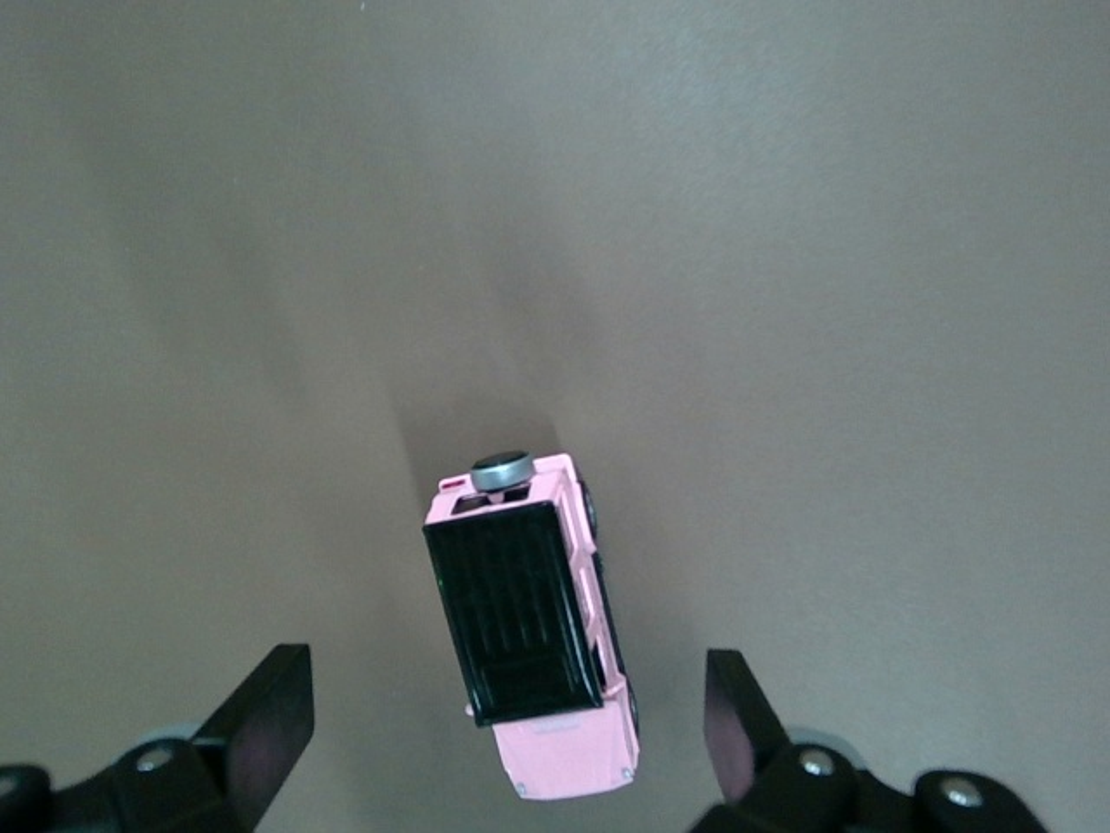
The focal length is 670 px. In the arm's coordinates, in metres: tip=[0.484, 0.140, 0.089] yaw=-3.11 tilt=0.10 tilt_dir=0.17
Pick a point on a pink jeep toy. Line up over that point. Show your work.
Pink jeep toy: pixel (510, 528)
Where the gripper would land: (531, 610)
Error right in the image ≈ -0.005 m
Error up in the image ≈ 0.024 m
Image right, in the arm's axes = (cos(yaw), sin(yaw)) = (cos(-3.11), sin(-3.11)) = (-1.000, -0.032)
Image up, in the arm's axes = (-sin(yaw), cos(yaw)) = (0.032, -1.000)
Move = error right × image right + error up × image up = -0.005 × (-1.000, -0.032) + 0.024 × (0.032, -1.000) = (0.006, -0.024) m
Target = tip + move = (0.484, 0.140) + (0.006, -0.024) = (0.490, 0.116) m
Distance to move = √(0.006² + (-0.024)²) = 0.025 m
Lined up to begin with (within 0.02 m)? 0.025 ≥ 0.02, so no
